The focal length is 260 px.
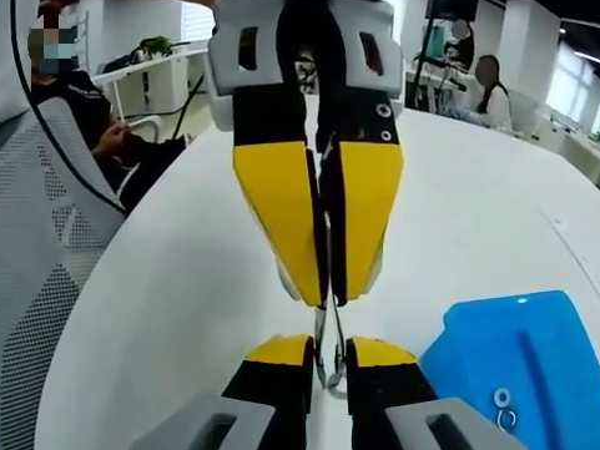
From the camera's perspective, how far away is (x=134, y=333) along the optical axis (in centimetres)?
14.9

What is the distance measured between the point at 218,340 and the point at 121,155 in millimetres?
774

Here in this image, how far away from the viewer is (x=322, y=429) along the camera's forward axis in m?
0.115

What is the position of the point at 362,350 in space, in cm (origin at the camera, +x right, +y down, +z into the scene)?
(2.2, 4.6, 8.7)

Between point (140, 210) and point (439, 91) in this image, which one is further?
point (439, 91)

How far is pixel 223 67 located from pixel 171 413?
0.573ft

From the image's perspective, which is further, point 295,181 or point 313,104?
point 313,104

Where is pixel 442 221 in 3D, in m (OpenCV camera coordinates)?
(0.156, -0.004, 0.262)

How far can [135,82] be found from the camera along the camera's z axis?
2.677 metres

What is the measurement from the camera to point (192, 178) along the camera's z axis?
30.1cm

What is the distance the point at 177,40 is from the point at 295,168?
5.145 m

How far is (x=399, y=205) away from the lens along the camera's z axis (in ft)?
0.915

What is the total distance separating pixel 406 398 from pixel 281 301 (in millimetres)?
132

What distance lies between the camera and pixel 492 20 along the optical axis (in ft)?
8.194

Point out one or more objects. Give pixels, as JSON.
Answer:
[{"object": "seated person", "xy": [70, 89]}]

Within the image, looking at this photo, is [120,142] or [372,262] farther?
[120,142]

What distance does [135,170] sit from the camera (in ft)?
2.252

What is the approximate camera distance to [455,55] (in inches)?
62.60
